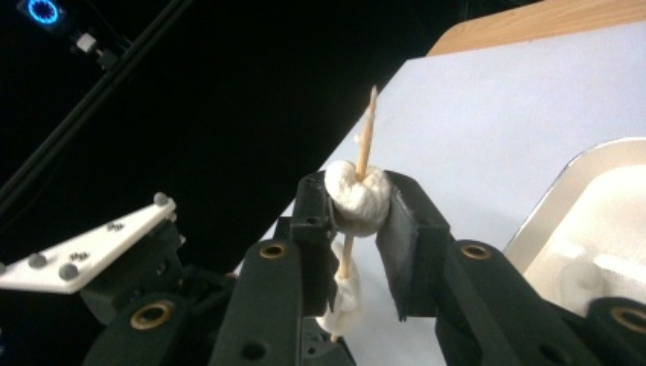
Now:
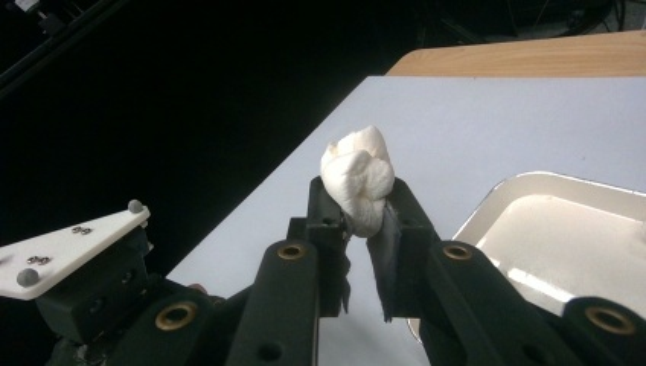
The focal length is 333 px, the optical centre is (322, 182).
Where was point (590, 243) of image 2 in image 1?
out of view
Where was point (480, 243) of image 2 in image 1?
[560, 226]
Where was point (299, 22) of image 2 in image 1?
[331, 17]
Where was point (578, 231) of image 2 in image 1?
out of view
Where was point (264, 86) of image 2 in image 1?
[303, 87]
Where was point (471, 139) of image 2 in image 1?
[533, 110]
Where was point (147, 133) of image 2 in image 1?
[198, 148]
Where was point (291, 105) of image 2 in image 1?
[332, 103]
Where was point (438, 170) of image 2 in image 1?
[496, 150]
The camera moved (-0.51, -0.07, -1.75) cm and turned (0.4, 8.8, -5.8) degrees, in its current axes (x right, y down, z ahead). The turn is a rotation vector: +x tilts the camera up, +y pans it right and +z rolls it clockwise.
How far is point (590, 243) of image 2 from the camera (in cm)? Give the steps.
In image 1: out of view, so can't triangulate
Estimated depth: about 20.5 cm
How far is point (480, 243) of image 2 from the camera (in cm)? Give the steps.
In image 1: (560, 226)
Lens distortion: small
With the camera's turn undone = (560, 226) rotated by (-0.4, -8.8, 5.8) degrees = (485, 244)
Shift in x = 485 - 480 = 5 px, too small to triangulate
Estimated depth: about 24.4 cm
